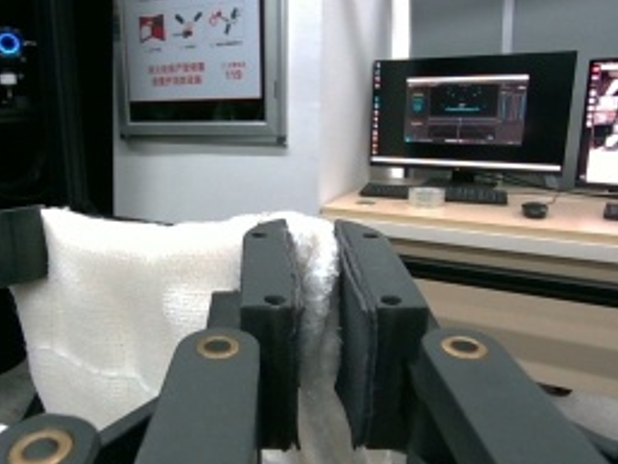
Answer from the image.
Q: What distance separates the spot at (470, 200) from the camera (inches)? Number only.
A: 63.4
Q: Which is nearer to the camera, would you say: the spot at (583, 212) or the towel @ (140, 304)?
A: towel @ (140, 304)
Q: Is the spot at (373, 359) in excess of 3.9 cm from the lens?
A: yes
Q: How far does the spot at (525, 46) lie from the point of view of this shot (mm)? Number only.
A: 1768
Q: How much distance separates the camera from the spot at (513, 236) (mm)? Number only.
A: 1311
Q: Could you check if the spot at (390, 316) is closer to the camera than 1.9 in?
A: no
